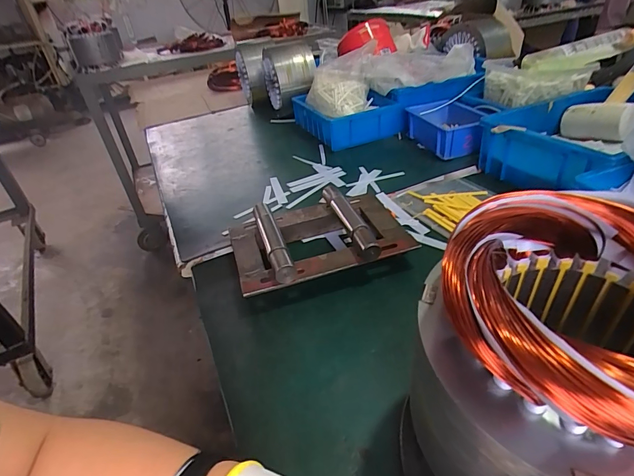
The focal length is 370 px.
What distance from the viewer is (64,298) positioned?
1.726 m

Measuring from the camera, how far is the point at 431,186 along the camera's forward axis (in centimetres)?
56.1

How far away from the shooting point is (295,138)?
2.600 feet

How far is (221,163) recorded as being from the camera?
2.354 ft

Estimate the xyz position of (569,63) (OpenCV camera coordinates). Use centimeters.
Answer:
(41.5, -28.6, 61.4)

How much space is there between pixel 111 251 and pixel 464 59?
6.309 ft

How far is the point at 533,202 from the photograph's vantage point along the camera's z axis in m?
0.196

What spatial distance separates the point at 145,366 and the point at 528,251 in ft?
4.696

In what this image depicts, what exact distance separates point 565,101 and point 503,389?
0.610 m

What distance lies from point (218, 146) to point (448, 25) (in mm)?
741

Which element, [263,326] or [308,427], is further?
[263,326]

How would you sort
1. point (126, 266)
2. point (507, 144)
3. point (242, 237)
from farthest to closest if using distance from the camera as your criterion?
1. point (126, 266)
2. point (507, 144)
3. point (242, 237)

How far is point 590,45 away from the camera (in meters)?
0.618

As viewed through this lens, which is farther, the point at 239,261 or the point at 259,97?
the point at 259,97

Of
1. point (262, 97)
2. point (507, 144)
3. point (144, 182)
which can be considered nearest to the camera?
point (507, 144)

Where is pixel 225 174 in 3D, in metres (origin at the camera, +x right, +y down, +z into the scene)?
(-0.163, -0.114, 0.670)

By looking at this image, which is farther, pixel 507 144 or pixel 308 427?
pixel 507 144

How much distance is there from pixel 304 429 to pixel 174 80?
1285mm

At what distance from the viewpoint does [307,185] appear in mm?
592

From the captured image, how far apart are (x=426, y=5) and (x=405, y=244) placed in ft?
7.039

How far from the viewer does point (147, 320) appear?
59.21 inches

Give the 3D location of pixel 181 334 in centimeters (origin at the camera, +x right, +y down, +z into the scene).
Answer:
(-52.1, 36.9, 143.5)

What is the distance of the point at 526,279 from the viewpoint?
0.720 feet
